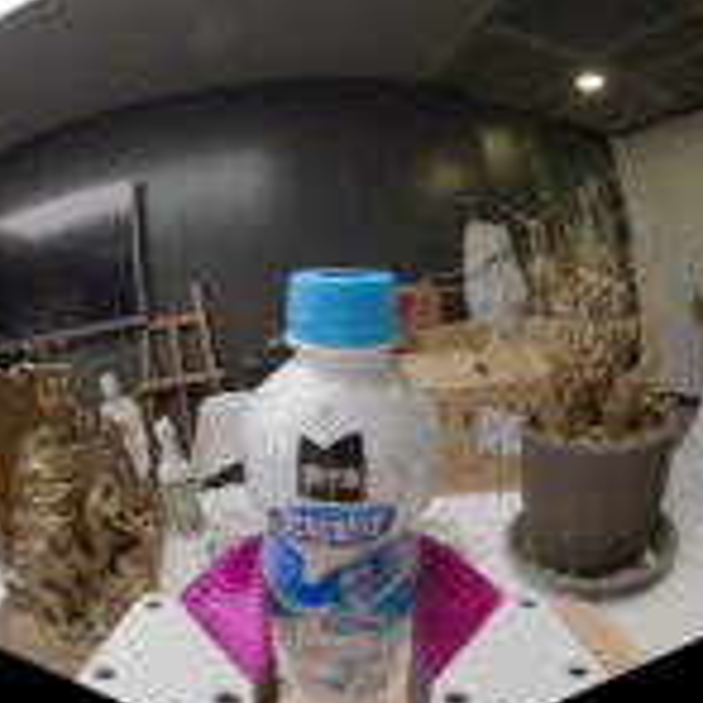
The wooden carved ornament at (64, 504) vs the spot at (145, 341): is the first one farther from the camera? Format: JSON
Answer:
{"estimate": false}
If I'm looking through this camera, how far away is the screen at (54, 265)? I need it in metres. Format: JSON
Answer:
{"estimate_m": 1.946}
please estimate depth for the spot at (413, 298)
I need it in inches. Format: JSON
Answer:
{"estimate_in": 81.4}
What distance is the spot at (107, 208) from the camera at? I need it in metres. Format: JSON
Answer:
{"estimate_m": 2.009}
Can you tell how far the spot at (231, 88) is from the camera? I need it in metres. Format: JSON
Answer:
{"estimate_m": 2.207}
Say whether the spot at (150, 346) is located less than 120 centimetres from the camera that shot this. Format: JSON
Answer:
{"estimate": false}
